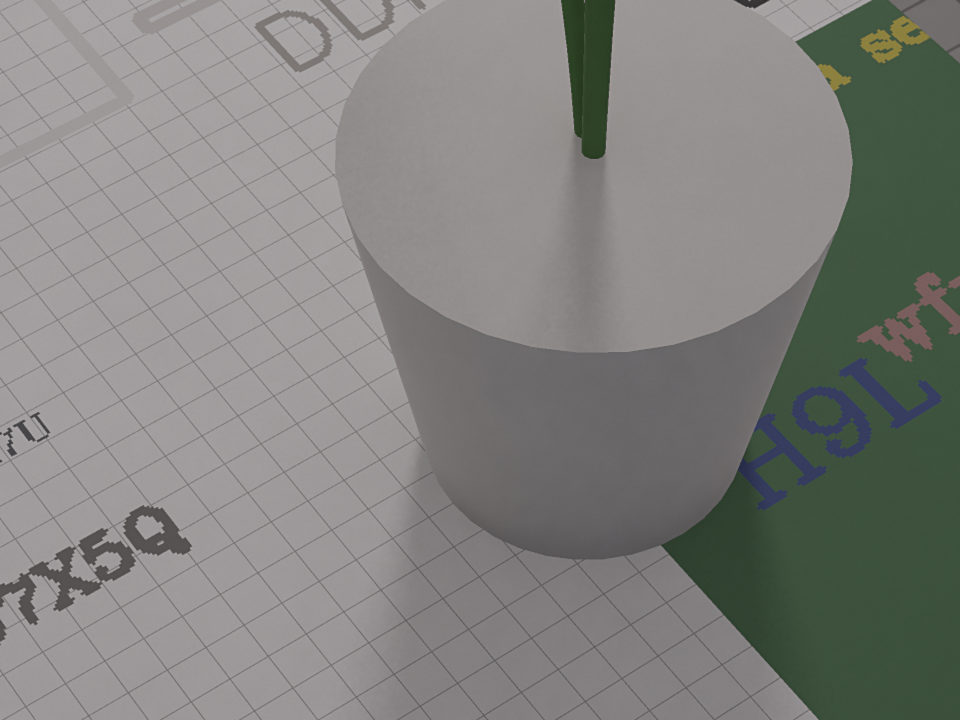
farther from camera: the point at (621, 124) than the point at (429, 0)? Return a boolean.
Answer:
false
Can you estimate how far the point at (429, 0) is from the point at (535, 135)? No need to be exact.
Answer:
around 14 cm
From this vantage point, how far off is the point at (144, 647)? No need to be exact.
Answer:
around 51 cm
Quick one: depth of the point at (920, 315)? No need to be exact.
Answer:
around 56 cm
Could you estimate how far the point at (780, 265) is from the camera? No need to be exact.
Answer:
around 47 cm
